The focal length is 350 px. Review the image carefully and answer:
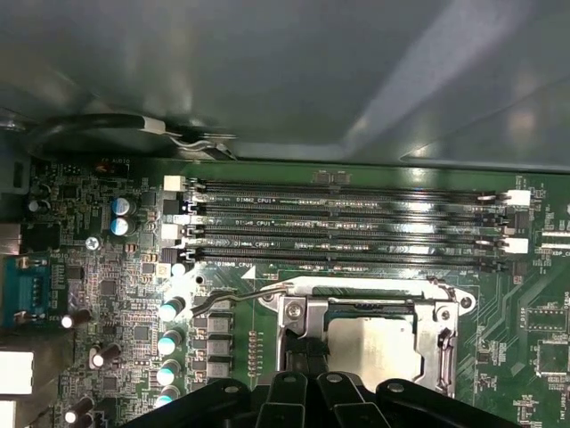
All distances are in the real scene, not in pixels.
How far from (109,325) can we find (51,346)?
0.025m

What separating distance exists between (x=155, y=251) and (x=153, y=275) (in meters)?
0.012

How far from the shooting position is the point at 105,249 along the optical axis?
0.167m

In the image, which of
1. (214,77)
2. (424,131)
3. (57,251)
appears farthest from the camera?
(57,251)

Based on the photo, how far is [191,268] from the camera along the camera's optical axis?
6.62 inches

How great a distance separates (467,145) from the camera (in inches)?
5.12

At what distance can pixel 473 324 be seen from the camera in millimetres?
171

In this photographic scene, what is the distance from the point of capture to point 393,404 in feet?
0.331

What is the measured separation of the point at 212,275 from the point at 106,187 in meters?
0.066

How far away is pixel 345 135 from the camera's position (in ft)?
0.433

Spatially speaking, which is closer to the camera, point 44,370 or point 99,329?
point 44,370

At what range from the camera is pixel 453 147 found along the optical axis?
135 millimetres

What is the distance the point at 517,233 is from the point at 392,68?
4.66 inches

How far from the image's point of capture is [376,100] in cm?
9.3

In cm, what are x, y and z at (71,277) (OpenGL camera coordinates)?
(-10.1, -2.8, -16.6)

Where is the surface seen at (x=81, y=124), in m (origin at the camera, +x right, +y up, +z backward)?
(-0.062, 0.029, -0.107)

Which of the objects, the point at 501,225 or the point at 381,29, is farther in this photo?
the point at 501,225

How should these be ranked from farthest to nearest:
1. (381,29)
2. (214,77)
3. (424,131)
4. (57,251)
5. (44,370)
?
(57,251) > (44,370) > (424,131) > (214,77) > (381,29)

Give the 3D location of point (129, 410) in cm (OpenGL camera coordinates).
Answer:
(-7.4, -9.2, -16.8)

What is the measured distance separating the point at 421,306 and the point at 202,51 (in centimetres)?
14.3

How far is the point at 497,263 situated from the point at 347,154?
0.271ft

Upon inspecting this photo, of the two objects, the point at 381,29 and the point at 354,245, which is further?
the point at 354,245

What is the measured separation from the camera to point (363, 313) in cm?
16.3
